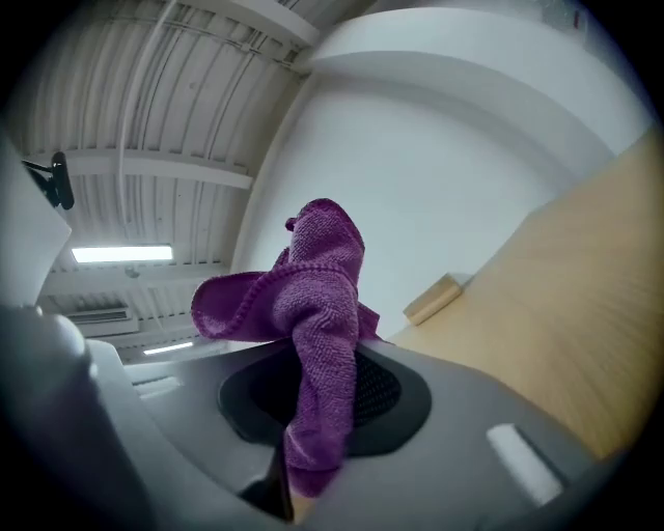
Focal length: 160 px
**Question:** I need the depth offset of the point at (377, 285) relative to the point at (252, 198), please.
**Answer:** -73.2 cm

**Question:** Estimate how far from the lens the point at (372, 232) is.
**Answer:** 79.6 cm

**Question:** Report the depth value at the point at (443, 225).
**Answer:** 57.0 cm

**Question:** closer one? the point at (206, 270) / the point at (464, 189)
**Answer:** the point at (464, 189)

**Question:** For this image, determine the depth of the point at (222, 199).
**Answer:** 165.2 cm

